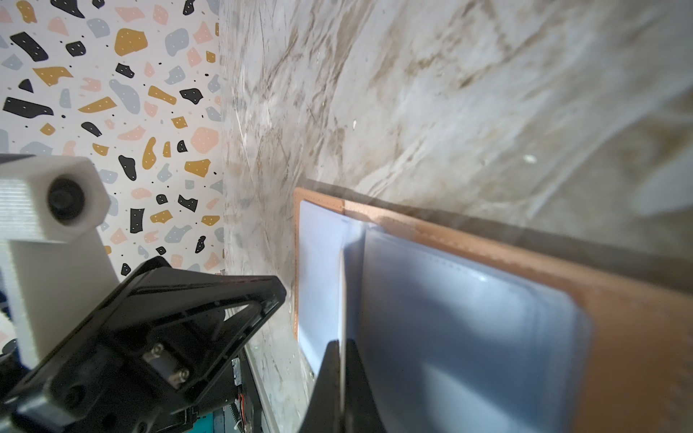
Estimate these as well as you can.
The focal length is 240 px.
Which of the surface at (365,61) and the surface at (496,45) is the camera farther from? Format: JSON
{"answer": "surface at (365,61)"}
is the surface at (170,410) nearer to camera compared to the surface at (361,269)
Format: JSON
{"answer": false}
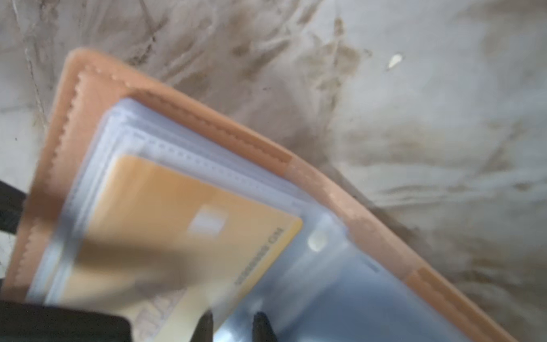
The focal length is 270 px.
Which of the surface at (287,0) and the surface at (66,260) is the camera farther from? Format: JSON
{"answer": "surface at (287,0)"}
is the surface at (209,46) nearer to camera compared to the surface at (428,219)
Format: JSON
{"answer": false}
